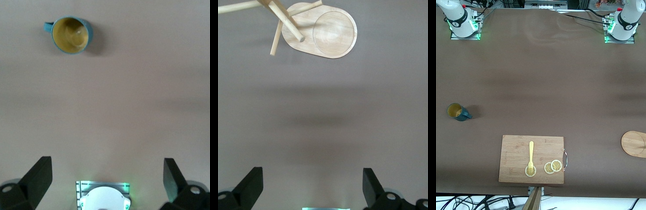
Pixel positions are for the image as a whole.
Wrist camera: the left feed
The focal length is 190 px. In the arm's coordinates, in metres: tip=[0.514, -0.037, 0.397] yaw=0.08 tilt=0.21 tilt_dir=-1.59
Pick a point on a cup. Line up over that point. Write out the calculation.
Cup: pixel (71, 34)
Going straight down, the gripper lands at: (119, 69)
Gap right in the picture: about -0.127 m
Gap up in the picture: about 0.095 m
Picture right, in the arm's axes = (cos(yaw), sin(yaw)) = (cos(0.08), sin(0.08)) = (0.997, 0.080)
Picture up, in the arm's axes = (-sin(yaw), cos(yaw)) = (-0.080, 0.997)
Move = gap right * picture right + gap up * picture up = -0.127 * (0.997, 0.080) + 0.095 * (-0.080, 0.997) = (-0.134, 0.085) m
Target = tip + move = (0.514, -0.037) + (-0.134, 0.085) = (0.380, 0.048) m
Distance to move = sqrt((-0.134)^2 + 0.085^2) = 0.159 m
Lined up before the move (within 0.02 m)? 0.159 >= 0.02, so no
